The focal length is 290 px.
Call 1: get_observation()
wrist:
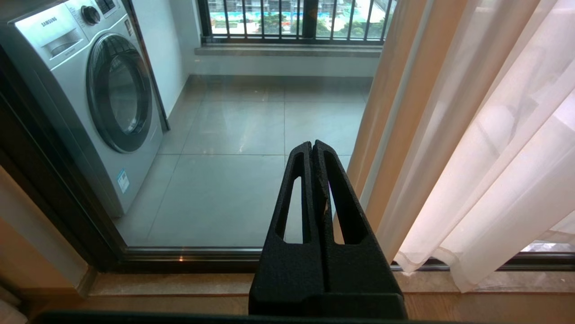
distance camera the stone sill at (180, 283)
The camera is 1059 mm from the stone sill at (180, 283).
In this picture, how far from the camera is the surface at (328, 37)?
Depth: 2011 mm.
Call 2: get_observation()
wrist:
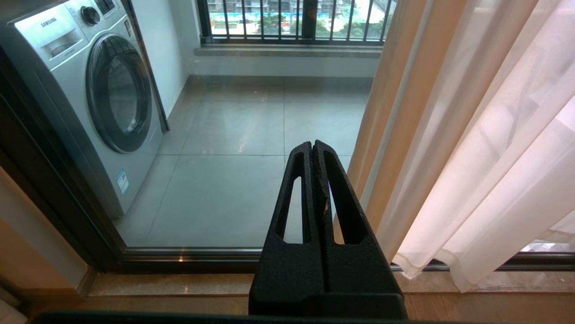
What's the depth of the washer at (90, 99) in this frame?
The depth is 992 mm.
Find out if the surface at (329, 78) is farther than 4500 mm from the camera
No.
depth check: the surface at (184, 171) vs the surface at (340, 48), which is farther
That would be the surface at (340, 48).
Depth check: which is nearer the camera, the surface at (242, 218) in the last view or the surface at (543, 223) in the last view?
The surface at (543, 223) in the last view is nearer the lens.
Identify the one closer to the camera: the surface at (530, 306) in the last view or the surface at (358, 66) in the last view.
The surface at (530, 306) in the last view is nearer.
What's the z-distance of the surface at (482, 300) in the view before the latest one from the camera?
About 1067 mm from the camera.
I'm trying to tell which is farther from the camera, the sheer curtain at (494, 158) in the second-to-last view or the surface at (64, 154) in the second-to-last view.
It would be the surface at (64, 154) in the second-to-last view.
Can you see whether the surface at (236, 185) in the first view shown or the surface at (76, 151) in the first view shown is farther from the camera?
It's the surface at (236, 185) in the first view shown.
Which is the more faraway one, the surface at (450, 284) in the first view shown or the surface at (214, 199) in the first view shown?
The surface at (214, 199) in the first view shown, it's more distant.
